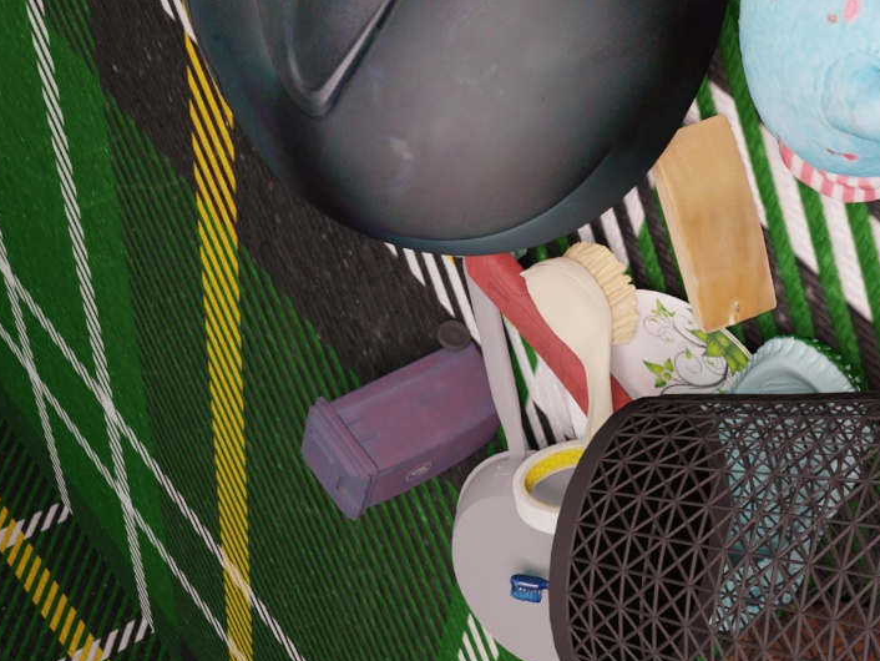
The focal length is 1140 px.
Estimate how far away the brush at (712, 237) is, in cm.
66.6
